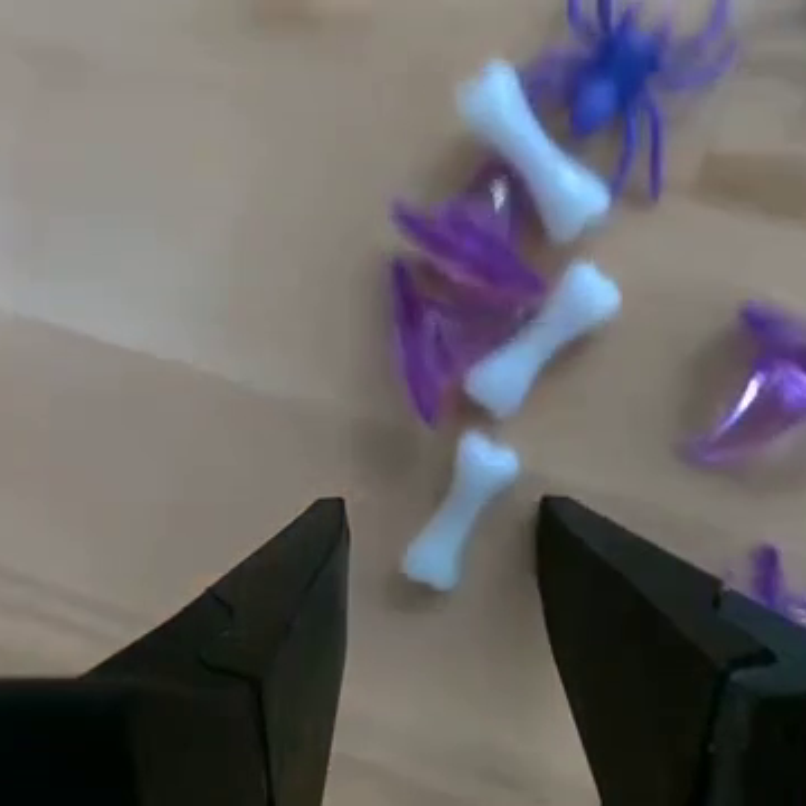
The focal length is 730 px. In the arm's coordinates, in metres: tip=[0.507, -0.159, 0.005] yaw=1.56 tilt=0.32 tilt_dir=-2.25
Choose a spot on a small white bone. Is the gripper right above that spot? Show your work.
Small white bone: at (489, 466)
Spot straight below the gripper: (460, 516)
Offset right in the image: about 0.004 m
Offset up in the image: about 0.009 m
Image right, in the arm's axes = (cos(yaw), sin(yaw)) = (cos(1.56), sin(1.56)) = (0.011, 1.000)
Image up, in the arm's axes = (-sin(yaw), cos(yaw)) = (-1.000, 0.011)
Move = offset right * image right + offset up * image up = 0.004 * (0.011, 1.000) + 0.009 * (-1.000, 0.011) = (-0.009, 0.004) m
Target = tip + move = (0.507, -0.159) + (-0.009, 0.004) = (0.498, -0.155) m
Distance to move = sqrt((-0.009)^2 + 0.004^2) = 0.010 m
Lined up (within 0.02 m)? 0.010 < 0.02, so yes
